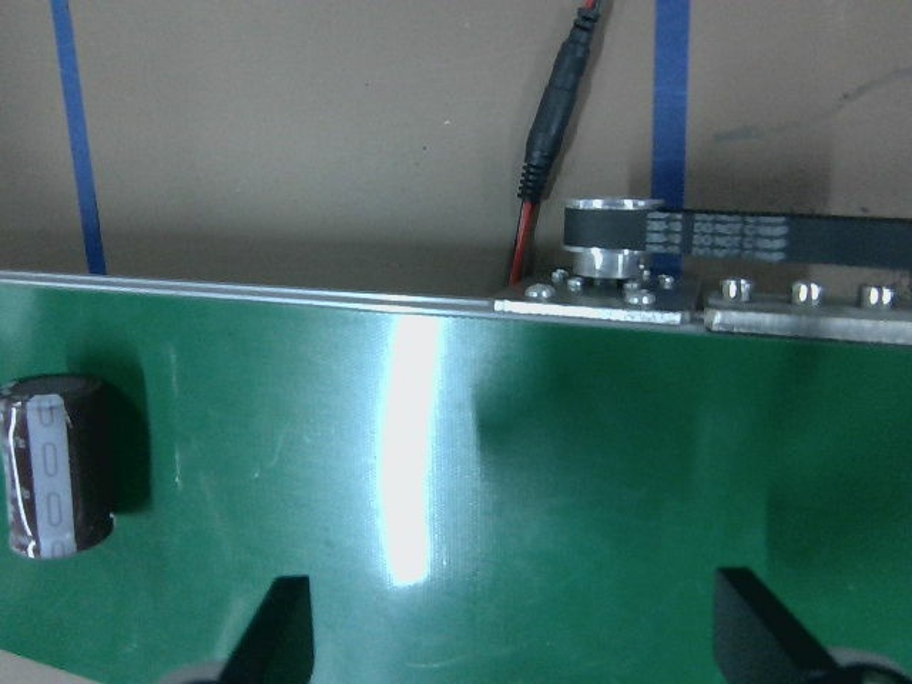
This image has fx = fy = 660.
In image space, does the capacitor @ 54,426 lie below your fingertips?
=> No.
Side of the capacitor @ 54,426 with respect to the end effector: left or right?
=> The answer is left.
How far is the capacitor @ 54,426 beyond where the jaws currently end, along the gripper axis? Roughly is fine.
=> I'd say 0.04 metres.
